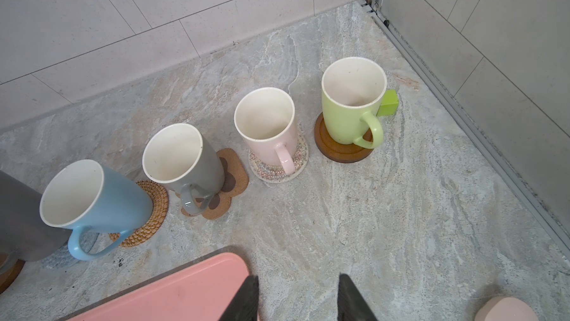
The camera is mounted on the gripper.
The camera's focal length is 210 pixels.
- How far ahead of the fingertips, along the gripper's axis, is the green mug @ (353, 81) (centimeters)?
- 27.3 cm
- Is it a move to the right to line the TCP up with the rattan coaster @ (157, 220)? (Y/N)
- N
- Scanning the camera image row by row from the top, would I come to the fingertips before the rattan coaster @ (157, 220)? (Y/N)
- N
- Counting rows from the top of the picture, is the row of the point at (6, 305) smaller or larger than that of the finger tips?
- larger
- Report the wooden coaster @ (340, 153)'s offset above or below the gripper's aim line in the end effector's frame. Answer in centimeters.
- down 5.7 cm
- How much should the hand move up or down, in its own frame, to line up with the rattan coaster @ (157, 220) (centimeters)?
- down 15.0 cm
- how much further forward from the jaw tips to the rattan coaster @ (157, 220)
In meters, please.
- 0.213 m
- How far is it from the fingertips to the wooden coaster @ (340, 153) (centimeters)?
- 27.6 cm
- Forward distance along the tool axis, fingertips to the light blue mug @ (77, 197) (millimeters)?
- 182 mm
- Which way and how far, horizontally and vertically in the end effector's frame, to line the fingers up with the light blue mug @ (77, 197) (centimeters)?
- left 30.8 cm; down 8.6 cm
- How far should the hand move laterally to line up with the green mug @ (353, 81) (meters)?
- right 0.085 m
